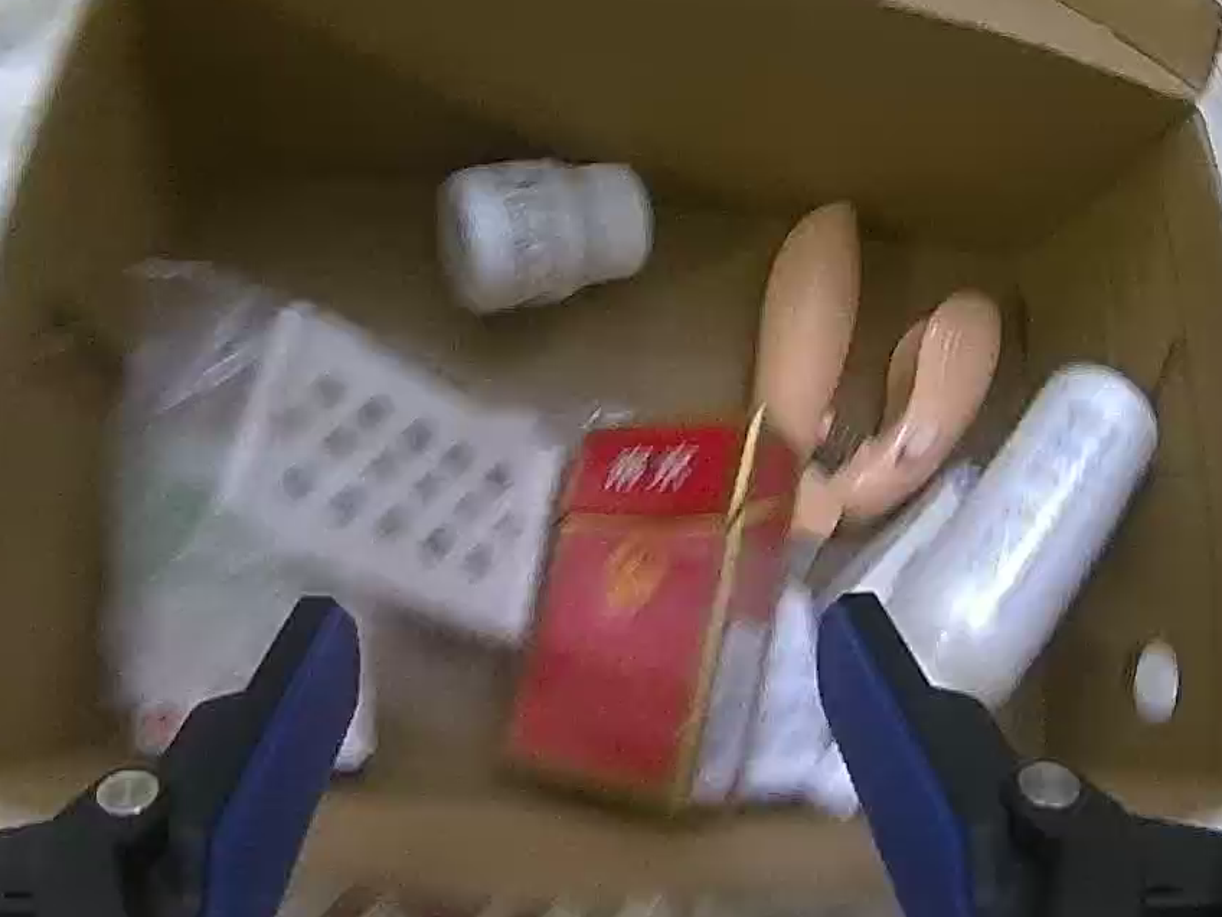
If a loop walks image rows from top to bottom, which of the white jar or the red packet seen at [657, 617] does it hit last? the red packet
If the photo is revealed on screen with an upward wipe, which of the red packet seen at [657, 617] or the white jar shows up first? the red packet
